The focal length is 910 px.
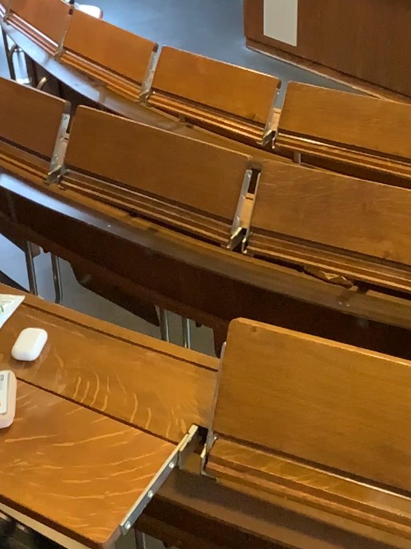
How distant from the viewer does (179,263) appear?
243 centimetres

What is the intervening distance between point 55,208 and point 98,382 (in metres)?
1.22

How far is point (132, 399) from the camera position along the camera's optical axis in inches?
54.0

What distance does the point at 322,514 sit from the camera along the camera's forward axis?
1245 mm

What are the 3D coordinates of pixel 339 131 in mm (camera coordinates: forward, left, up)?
(2818, -425, 449)

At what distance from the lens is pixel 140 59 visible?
3.28m

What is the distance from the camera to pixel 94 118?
7.81 ft

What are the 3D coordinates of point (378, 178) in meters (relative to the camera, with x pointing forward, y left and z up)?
(2.79, -0.54, 0.30)

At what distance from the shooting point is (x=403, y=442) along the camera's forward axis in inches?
45.7

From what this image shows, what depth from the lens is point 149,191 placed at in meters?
2.24

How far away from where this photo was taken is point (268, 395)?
4.02ft

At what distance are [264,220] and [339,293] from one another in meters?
0.25

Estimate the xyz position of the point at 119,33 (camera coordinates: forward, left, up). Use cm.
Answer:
(336, 33, 90)

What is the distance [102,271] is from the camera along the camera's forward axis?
2.84 m
